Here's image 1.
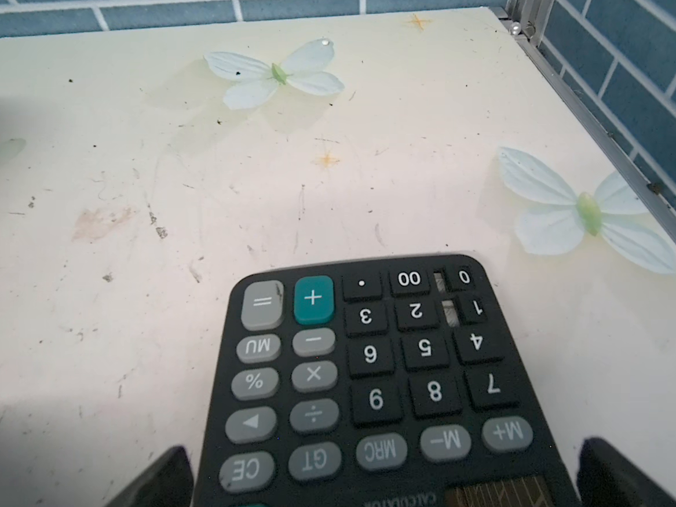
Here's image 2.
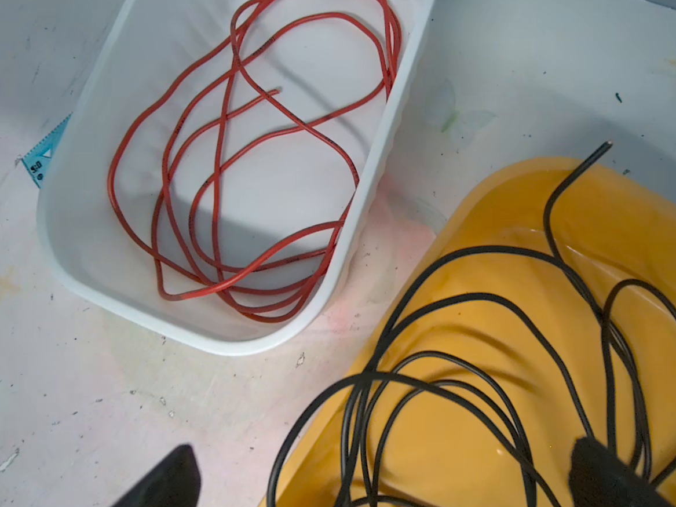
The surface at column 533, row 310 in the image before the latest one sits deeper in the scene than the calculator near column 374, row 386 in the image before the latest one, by 1.5 in.
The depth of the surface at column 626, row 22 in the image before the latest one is 11.4 in.
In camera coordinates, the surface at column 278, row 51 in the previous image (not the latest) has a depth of 13.0 in.
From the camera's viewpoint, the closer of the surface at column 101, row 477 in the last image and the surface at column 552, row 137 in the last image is the surface at column 552, row 137 in the last image.
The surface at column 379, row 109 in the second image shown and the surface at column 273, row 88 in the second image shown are 3.0 in apart.
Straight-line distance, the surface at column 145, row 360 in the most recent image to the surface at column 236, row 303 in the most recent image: 2.7 in.
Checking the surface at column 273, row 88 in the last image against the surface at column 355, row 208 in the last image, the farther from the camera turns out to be the surface at column 273, row 88 in the last image.
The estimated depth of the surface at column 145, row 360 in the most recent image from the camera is 10.4 in.
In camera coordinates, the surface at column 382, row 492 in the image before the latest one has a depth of 4.8 in.
